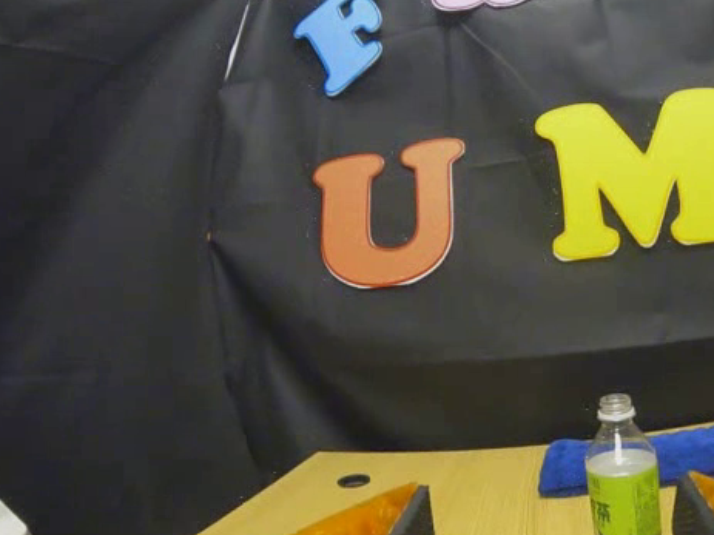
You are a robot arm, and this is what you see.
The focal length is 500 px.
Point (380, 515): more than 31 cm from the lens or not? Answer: no
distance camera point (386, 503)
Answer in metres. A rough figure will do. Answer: 0.14 m
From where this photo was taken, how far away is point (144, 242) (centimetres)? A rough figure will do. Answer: 92 cm
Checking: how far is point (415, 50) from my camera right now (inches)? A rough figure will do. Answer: 36 in
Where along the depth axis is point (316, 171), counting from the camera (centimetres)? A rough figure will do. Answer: 97 cm
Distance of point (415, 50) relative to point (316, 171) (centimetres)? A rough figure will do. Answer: 33 cm
